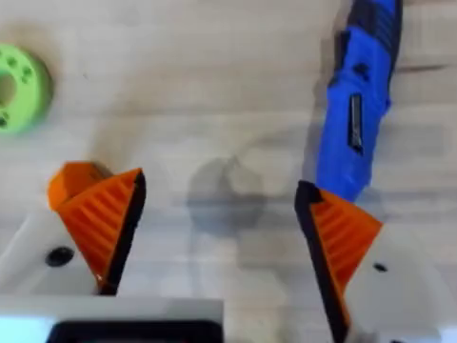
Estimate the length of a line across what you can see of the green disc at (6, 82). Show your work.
Real span ≈ 8.8 cm
Opposite edges: (6, 45), (6, 132)
Span in the image = 132 - 45 = 87 px
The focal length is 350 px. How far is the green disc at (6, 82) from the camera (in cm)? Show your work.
Depth = focal length × real span / span in the image = 350 × 8.8 / 87 = 35.4 cm
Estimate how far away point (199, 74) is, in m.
0.348
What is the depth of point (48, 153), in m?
0.368
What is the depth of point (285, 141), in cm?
34.0
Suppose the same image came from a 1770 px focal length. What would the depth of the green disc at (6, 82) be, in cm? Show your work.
Depth = focal length × real span / span in the image = 1770 × 8.8 / 87 = 179.0 cm
